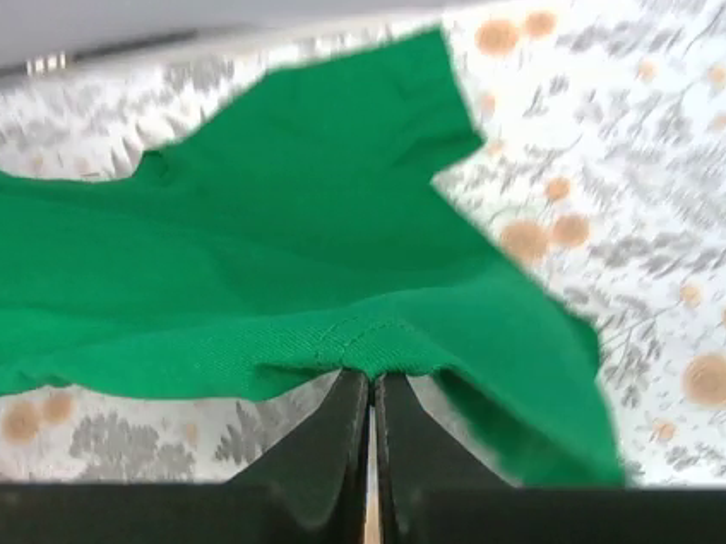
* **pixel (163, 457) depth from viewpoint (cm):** 59.5
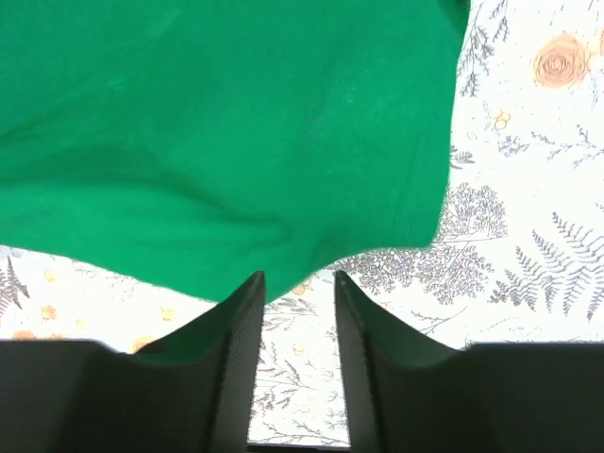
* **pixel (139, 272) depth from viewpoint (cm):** 35.9
